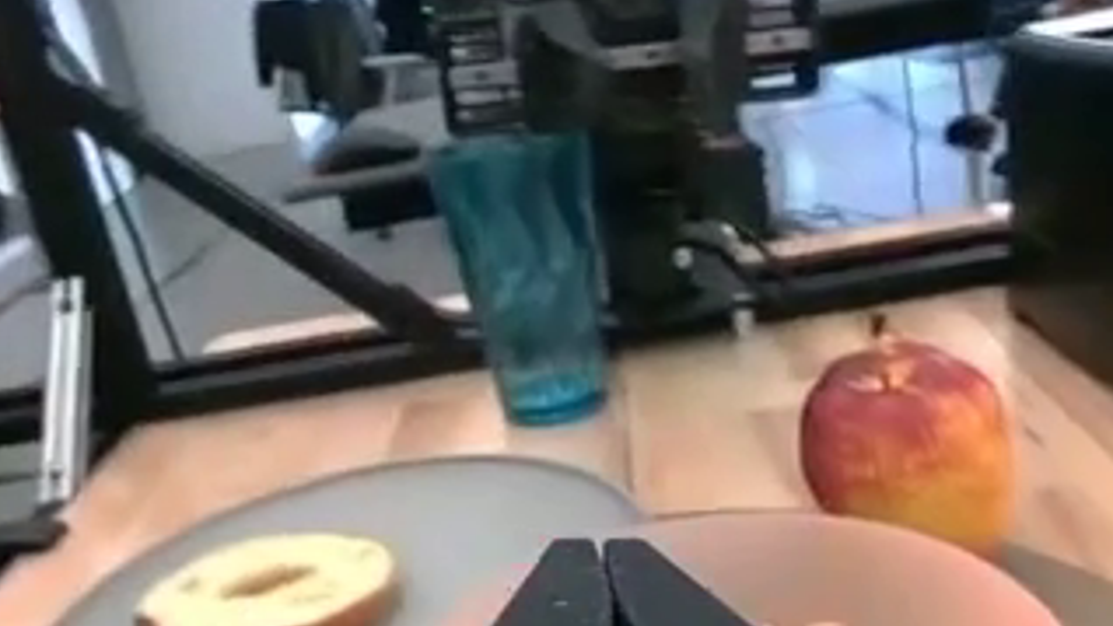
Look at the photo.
Input: Along the camera's left-right direction, which way would the bagel have to move to get closer to the apple: right or left?
Options: left | right
Output: right
Input: Suppose the bagel gets carried past the apple to its far side. Would it go left or right across the image?
Options: left | right
Output: right
